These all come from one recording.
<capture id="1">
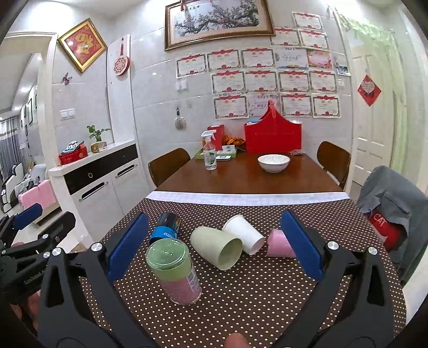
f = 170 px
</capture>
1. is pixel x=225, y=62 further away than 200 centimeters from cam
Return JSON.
{"answer": false}
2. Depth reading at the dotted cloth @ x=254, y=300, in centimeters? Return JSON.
{"answer_cm": 22.8}
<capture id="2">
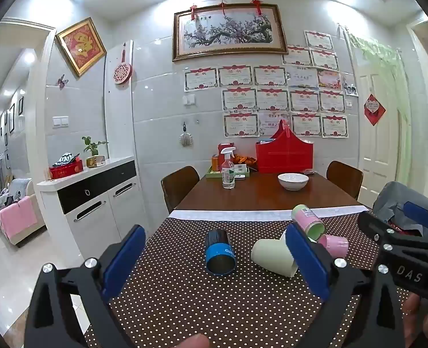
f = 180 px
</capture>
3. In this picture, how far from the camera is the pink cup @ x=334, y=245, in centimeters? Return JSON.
{"answer_cm": 32.6}
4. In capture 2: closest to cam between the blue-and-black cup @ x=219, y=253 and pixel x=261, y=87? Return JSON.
{"answer": "blue-and-black cup @ x=219, y=253"}
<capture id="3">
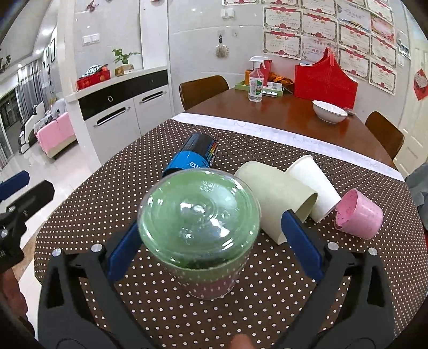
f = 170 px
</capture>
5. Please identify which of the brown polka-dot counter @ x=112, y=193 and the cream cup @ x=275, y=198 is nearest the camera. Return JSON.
{"answer": "cream cup"}
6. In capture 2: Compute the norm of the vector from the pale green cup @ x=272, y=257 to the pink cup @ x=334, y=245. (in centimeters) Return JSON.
{"answer_cm": 16.5}
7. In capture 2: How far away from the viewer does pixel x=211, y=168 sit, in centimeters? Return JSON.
{"answer_cm": 133.9}
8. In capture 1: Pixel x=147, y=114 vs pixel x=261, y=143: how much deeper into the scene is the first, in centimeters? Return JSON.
{"answer_cm": 33.7}
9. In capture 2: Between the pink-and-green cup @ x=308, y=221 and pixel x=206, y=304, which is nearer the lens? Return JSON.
{"answer": "pixel x=206, y=304"}
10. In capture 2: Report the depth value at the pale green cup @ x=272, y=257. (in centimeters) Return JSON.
{"answer_cm": 33.0}
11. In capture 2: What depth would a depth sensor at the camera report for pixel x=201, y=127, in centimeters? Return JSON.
{"answer_cm": 142.0}
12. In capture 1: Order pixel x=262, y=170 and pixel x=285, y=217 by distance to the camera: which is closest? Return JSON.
{"answer": "pixel x=285, y=217"}
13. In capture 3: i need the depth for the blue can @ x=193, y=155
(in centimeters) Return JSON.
{"answer_cm": 24.8}
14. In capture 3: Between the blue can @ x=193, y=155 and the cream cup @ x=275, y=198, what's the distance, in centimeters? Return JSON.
{"answer_cm": 13.5}
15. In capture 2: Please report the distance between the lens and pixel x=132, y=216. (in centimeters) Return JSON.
{"answer_cm": 146.1}
